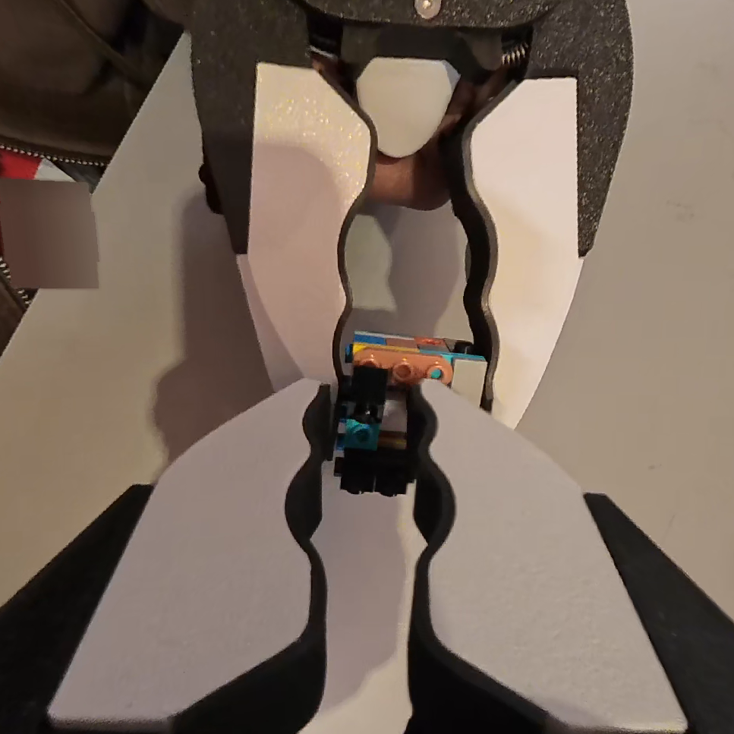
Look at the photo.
> Which would the camera see as farther away: the surface at <708, 308> or the small black-and-teal sub-assembly near <363, 446>?
The surface at <708, 308>.
> What is the depth value of the surface at <349, 660> in mm? No need to be exact. Write numbers in words.
Two hundred fifty-three millimetres.
> Let me know the depth of the surface at <389, 435>. Use mm. No need to be exact. Write numbers in words.
One hundred forty-six millimetres.
> Say the depth of the surface at <204, 341>. Use mm. No need to be exact. Write numbers in words.
Two hundred fifty-seven millimetres.
> camera to the surface at <310, 218> distance pls
Use mm. No need to be exact. Write numbers in words.
One hundred forty-five millimetres.
> Who is nearer to the camera, the surface at <272, 4> or the surface at <382, 523>?
The surface at <272, 4>.
